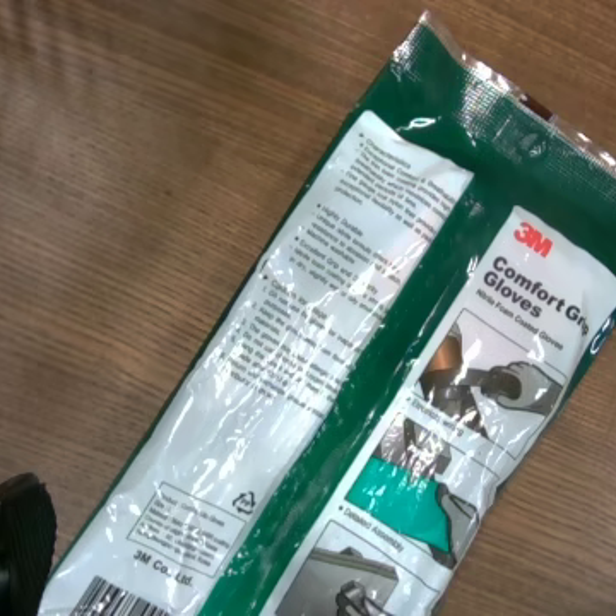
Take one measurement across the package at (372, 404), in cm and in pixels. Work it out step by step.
True size ≈ 12.6 cm
Edge pixels: (227, 310), (500, 486)
Size in pixels = √((500 − 227)² + (486 − 310)²) = 325 px
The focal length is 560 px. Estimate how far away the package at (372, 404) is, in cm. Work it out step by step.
Depth = focal length × true size / size in pixels = 560 × 12.6 / 325 = 21.7 cm
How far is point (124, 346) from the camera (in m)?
0.210
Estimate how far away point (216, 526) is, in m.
0.196
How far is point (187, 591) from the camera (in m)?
0.193
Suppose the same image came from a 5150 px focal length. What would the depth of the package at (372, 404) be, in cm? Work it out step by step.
Depth = focal length × true size / size in pixels = 5150 × 12.6 / 325 = 199.7 cm
